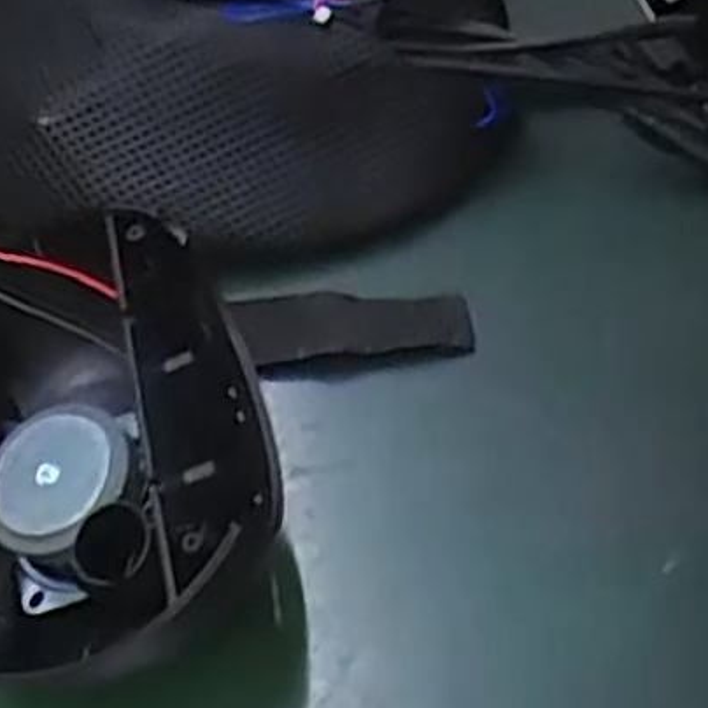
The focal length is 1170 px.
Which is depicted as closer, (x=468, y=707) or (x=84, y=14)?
(x=468, y=707)

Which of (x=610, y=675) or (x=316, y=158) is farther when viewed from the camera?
(x=316, y=158)

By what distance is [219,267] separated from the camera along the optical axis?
1.377 ft

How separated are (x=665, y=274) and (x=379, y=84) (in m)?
0.126

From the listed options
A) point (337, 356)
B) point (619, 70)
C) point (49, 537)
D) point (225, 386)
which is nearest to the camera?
point (49, 537)

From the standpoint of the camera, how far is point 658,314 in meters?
0.413

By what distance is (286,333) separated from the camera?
401 millimetres

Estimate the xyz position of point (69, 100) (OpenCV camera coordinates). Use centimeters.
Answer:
(-10.2, -9.0, 41.9)

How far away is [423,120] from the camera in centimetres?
44.0

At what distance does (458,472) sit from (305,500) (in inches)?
1.95

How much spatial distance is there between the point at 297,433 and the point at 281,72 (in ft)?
0.437

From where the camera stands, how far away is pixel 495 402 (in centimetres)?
39.1

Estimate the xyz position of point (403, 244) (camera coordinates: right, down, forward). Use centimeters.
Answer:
(1.9, -4.1, 43.5)

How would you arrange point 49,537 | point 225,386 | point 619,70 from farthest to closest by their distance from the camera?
point 619,70 > point 225,386 > point 49,537

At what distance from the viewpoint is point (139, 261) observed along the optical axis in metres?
0.328

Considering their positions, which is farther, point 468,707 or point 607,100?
point 607,100

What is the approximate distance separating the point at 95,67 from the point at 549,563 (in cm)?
23.4

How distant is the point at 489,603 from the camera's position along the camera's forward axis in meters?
0.340

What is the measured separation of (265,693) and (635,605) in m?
0.111

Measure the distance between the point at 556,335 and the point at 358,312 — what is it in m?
0.070

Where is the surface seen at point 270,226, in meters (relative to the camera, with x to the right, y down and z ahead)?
(-0.030, -0.047, 0.429)

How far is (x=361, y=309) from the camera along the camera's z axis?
1.343 feet

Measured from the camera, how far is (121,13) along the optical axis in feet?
1.376
